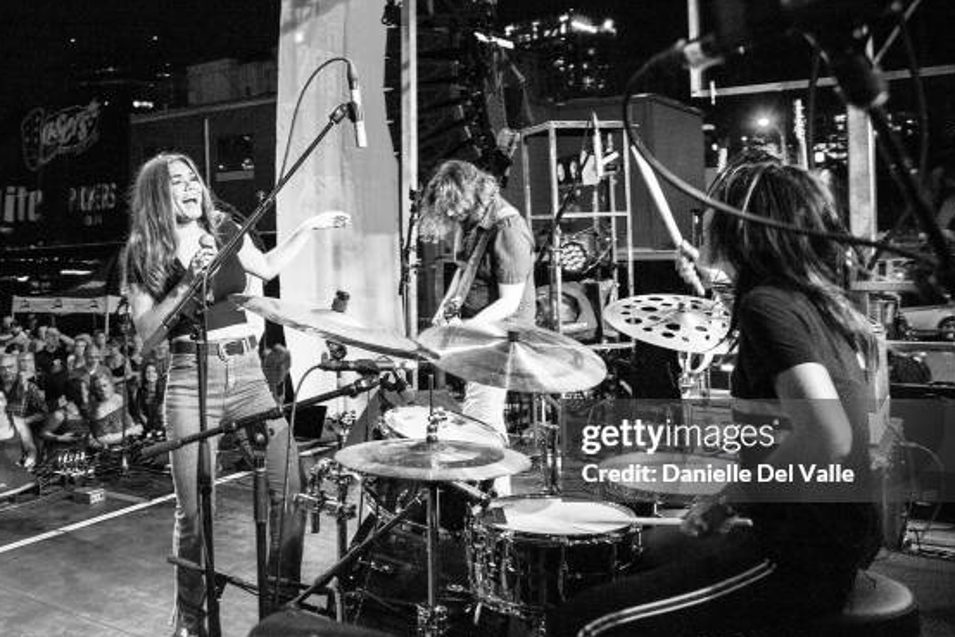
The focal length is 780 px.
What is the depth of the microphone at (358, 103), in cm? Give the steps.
Edges: (351, 61), (361, 147)
True size across the view ~ 30.3 cm
Apparent size = sqrt((361 - 351)**2 + (147 - 61)**2) = 87 px
Depth = focal length * true size / apparent size = 780 * 30.3 / 87 = 271.7 cm
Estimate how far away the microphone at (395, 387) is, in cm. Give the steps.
Edges: (397, 369), (397, 404)
True size across the view ~ 12.2 cm
Apparent size = 404 - 369 = 35 px
Depth = focal length * true size / apparent size = 780 * 12.2 / 35 = 271.9 cm
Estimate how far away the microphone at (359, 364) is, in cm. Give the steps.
Edges: (318, 368), (411, 369)
True size across the view ~ 30.7 cm
Apparent size = sqrt((411 - 318)**2 + (369 - 368)**2) = 93 px
Depth = focal length * true size / apparent size = 780 * 30.7 / 93 = 257.5 cm
